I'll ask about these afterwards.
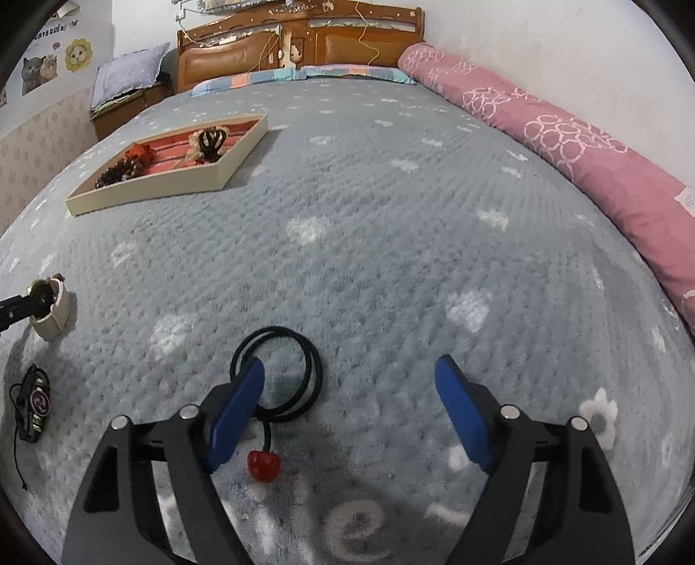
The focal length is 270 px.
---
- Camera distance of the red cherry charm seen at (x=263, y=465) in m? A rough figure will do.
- It's about 0.09 metres away.
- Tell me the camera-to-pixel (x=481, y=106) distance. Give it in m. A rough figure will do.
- I'd estimate 0.62 metres.
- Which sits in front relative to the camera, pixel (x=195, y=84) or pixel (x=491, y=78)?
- Pixel (x=491, y=78), it seems.
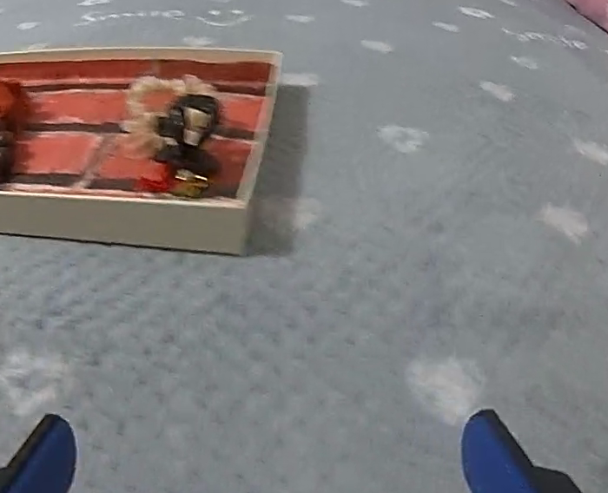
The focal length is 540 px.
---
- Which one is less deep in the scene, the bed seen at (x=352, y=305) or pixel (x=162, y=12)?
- The bed seen at (x=352, y=305) sits closer.
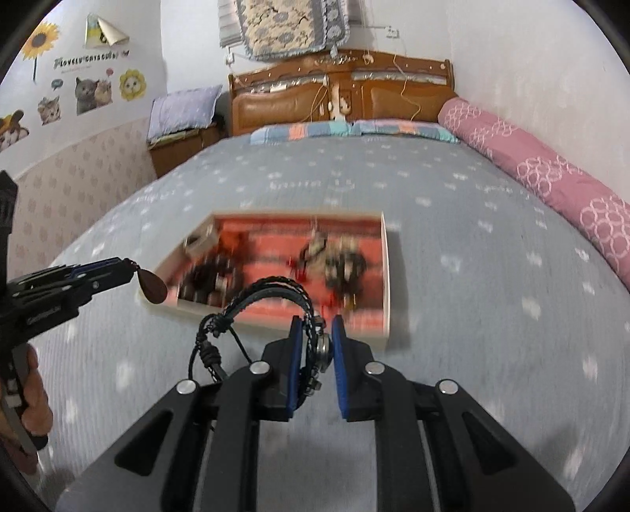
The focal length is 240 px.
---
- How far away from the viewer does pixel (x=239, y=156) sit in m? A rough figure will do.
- I'd say 1.06 metres.
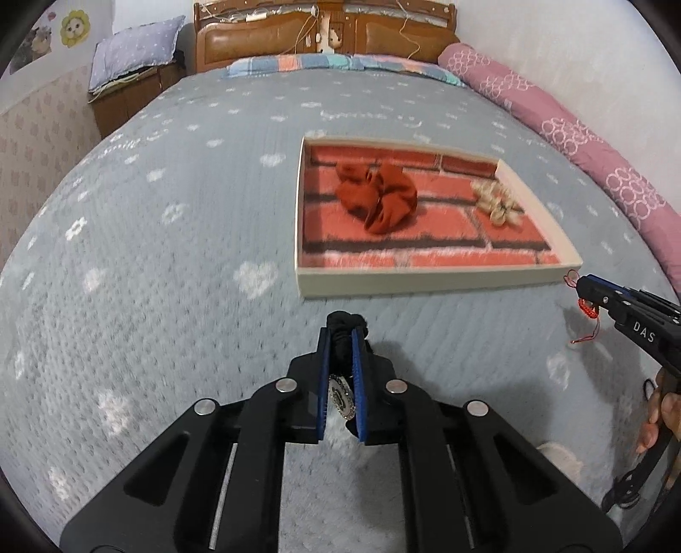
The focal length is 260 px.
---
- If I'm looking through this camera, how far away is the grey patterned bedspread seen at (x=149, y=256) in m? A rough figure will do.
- The camera is 0.22 metres from the grey patterned bedspread seen at (x=149, y=256).
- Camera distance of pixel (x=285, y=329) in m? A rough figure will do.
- I'd say 0.19 metres.
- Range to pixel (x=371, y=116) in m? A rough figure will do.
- I'd say 0.52 metres.
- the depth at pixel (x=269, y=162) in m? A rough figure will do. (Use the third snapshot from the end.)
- Depth: 0.38 metres.
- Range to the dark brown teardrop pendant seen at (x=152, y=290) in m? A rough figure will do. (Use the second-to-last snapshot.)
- Close to 0.16 metres.
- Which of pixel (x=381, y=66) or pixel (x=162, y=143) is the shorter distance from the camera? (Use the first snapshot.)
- Pixel (x=162, y=143), I think.
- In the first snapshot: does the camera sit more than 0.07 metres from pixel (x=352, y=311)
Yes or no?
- yes
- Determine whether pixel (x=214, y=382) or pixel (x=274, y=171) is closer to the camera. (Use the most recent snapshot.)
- Pixel (x=214, y=382), I think.
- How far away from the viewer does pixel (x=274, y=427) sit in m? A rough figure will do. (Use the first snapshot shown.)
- 0.11 metres or so.
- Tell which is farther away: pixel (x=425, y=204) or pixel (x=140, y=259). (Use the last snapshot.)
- That's pixel (x=425, y=204).
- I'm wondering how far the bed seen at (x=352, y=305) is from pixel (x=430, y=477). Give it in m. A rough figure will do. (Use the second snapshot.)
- It comes to 0.10 metres.
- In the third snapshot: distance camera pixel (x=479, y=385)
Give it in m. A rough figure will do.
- About 0.17 metres.
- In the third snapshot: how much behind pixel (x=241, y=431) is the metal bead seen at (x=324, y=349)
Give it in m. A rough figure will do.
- The gap is 0.05 metres.
